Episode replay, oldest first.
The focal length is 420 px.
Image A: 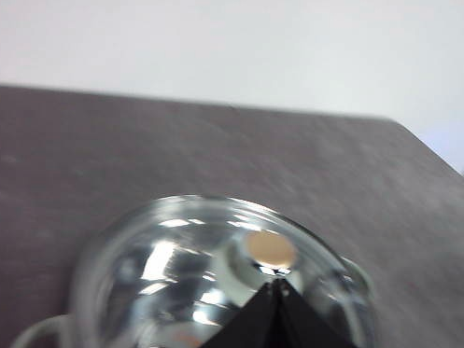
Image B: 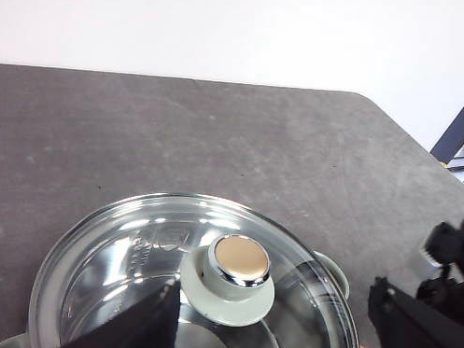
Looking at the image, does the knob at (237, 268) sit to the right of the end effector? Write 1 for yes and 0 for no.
0
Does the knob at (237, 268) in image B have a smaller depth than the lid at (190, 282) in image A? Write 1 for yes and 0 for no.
1
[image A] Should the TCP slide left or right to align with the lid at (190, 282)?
left
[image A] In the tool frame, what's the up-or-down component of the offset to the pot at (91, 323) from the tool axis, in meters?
down by 0.094 m
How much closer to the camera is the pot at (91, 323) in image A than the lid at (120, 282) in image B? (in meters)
0.066 m
